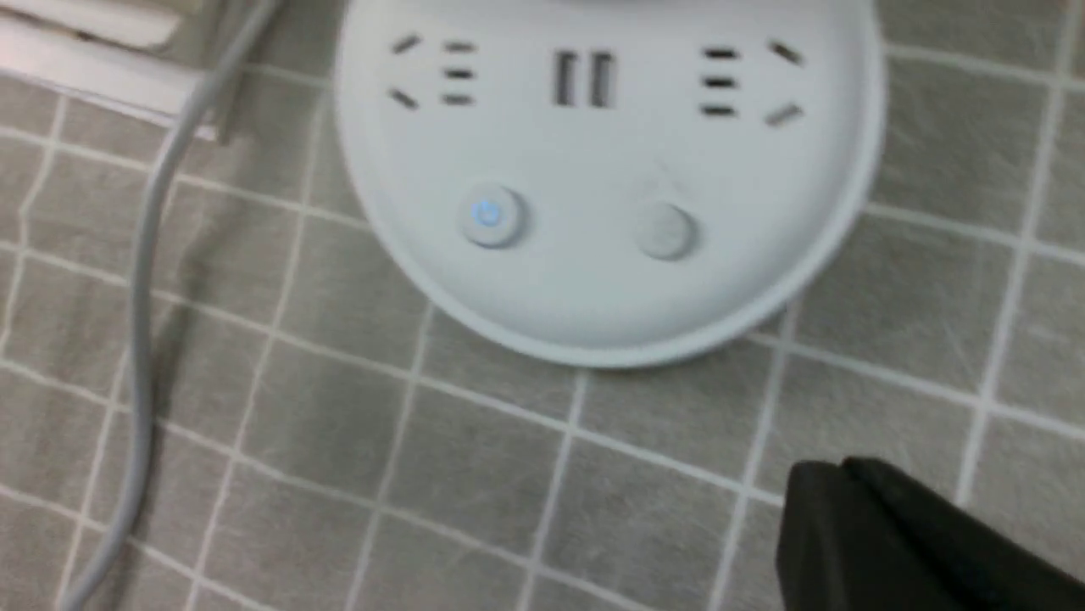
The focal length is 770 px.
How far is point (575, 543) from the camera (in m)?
0.21
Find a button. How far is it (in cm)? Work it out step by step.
Position in the image: (492, 209)
Endpoints: (461, 204), (521, 228)
Size in the image = sqrt((521 - 461)^2 + (228 - 204)^2) = 65 px
Physical size ≈ 1.6 cm
Distance = focal length * physical size / size in the image = 770 * 1.6 / 65 = 19.0 cm
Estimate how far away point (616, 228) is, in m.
0.18
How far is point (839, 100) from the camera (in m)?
0.17
